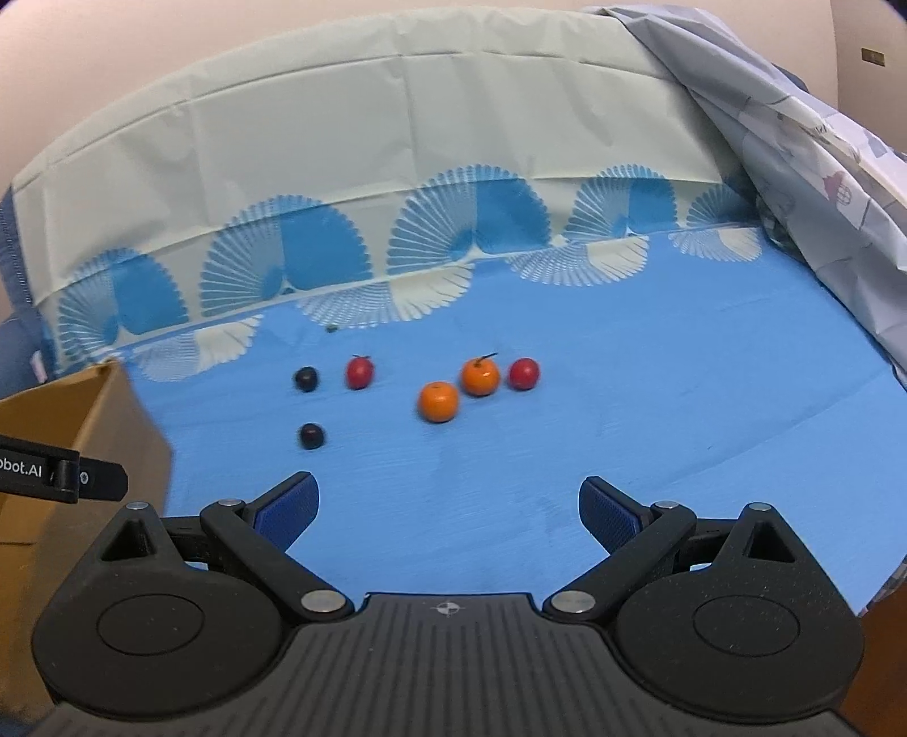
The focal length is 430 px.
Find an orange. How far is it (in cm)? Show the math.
Position in the image: (438, 401)
Edges: (417, 402), (459, 402)
Apparent size = 459 - 417 = 42 px
True size ≈ 3.8 cm
Depth = focal length * true size / apparent size = 430 * 3.8 / 42 = 38.9 cm
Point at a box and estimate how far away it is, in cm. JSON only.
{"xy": [85, 431], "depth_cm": 23.9}
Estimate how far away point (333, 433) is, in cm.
39.0
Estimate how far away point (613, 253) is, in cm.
59.8
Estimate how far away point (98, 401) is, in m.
0.267
